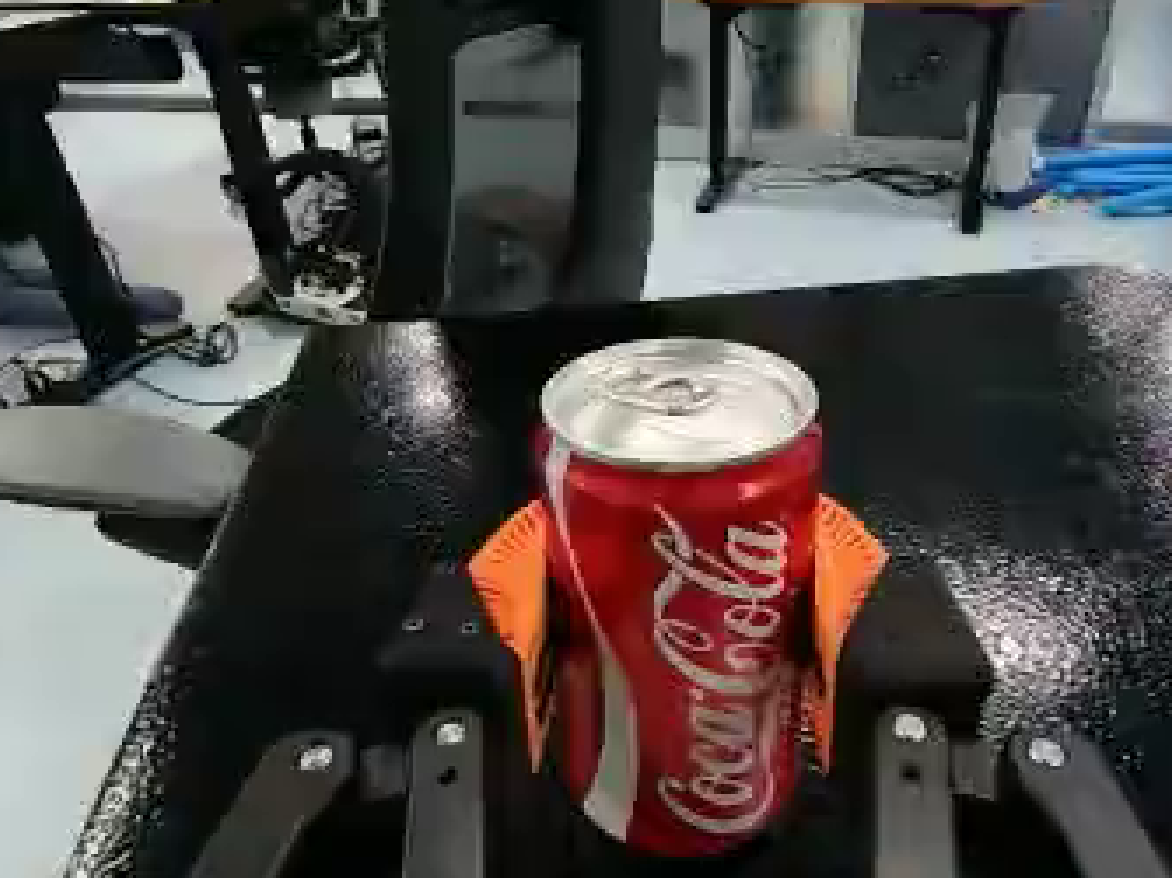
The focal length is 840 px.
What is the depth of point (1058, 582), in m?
0.278
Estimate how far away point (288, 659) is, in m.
0.277
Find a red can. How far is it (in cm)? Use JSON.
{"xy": [676, 442], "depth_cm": 15.1}
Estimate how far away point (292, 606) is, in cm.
29.6
